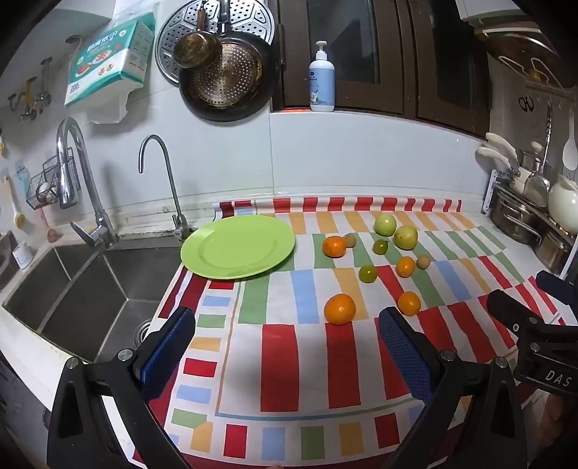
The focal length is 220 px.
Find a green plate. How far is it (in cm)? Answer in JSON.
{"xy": [239, 246], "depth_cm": 42.5}
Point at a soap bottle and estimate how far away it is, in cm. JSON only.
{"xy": [322, 70], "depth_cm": 38.5}
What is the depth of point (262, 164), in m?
0.51
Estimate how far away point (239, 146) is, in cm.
48.2
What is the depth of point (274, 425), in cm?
16.5
